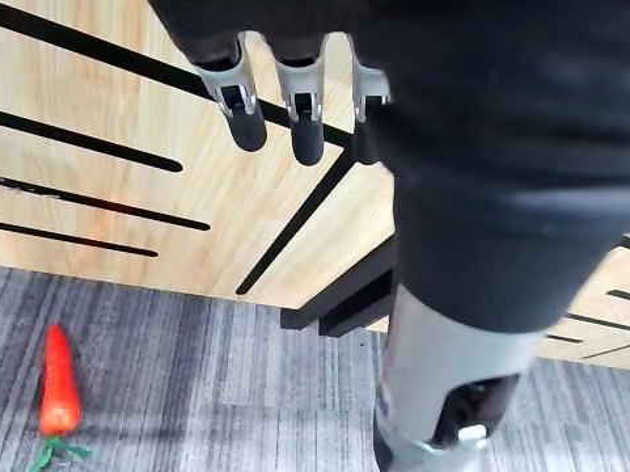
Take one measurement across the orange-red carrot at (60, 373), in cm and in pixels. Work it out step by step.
Actual span ≈ 14.7 cm
Edges: (60, 329), (60, 434)
Span in the image = 434 − 329 = 105 px
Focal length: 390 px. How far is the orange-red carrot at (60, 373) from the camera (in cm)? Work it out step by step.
Distance from the camera = focal length × actual span / span in the image = 390 × 14.7 / 105 = 54.6 cm
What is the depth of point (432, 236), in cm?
6.8
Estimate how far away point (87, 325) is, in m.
0.606
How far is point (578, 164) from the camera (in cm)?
5.4
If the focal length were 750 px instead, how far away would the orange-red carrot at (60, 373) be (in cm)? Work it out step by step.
Distance from the camera = focal length × actual span / span in the image = 750 × 14.7 / 105 = 105.0 cm
